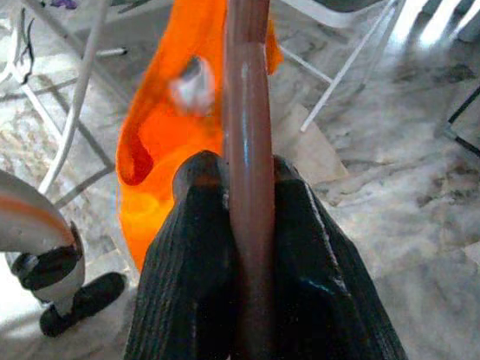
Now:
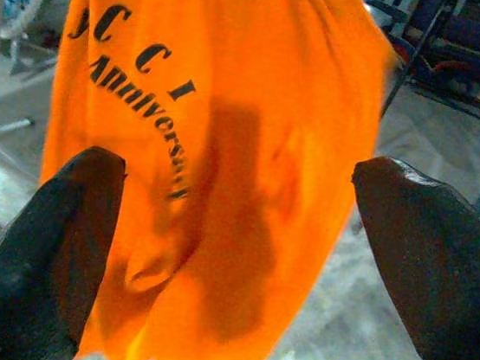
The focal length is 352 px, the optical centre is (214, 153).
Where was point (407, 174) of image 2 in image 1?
on the gripper
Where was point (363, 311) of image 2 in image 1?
[414, 278]
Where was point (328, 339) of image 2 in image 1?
hidden
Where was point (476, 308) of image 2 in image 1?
on the gripper
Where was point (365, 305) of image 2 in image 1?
[417, 274]
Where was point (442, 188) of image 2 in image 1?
on the gripper
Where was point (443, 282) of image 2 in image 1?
on the gripper
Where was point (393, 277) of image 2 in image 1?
on the gripper
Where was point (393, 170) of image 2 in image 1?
on the gripper
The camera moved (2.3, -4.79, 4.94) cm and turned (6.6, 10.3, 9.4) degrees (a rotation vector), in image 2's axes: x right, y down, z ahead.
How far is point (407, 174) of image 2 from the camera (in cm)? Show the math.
Same point in image 1: it moves with the camera, so can't triangulate
Depth: about 8.3 cm
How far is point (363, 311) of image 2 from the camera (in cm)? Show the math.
Same point in image 1: (414, 278)
Lens distortion: small
Without the rotation = (414, 278) rotated by (-6.6, -10.3, -9.4) degrees = (363, 284)
Shift in y = 284 - 311 = -27 px
Pixels from centre = 284 - 153 = 131 px
Depth = (focal length * move down - pixels from centre * move ahead) / shift = (352 * (-4.79) - 131 * 4.94) / (-27) = (-1686.08 - 647.14) / (-27) = -2333.22 / (-27) = 86.4 cm
